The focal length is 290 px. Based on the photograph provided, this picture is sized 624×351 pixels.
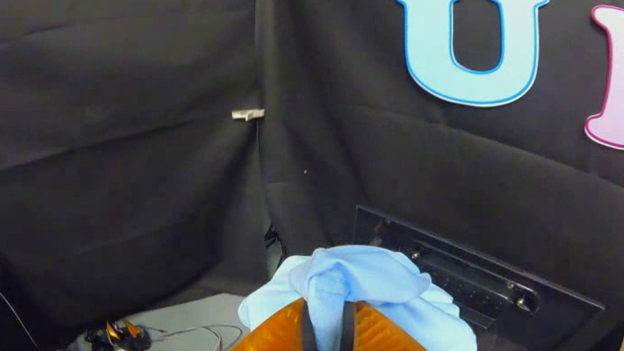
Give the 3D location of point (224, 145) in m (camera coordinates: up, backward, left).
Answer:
(0.115, -0.944, 0.291)

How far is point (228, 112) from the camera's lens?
91.1cm

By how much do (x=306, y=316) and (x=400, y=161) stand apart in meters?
0.635

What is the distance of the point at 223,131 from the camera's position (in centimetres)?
92.6

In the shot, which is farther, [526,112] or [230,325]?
[230,325]

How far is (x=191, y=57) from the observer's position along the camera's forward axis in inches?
29.92

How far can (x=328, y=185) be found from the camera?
36.74 inches

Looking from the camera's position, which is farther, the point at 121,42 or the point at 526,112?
the point at 121,42

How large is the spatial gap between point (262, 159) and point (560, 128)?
0.913 metres

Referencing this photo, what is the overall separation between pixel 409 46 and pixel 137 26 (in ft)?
2.374

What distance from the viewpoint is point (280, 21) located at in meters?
0.820

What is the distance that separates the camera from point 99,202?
708 mm

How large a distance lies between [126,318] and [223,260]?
53.4 centimetres

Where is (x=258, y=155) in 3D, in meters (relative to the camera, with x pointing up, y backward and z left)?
(0.083, -1.039, 0.192)

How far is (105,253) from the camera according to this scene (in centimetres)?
75.6

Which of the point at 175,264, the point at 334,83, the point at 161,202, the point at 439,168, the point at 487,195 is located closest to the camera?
the point at 487,195

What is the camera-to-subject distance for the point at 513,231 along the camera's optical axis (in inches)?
20.33

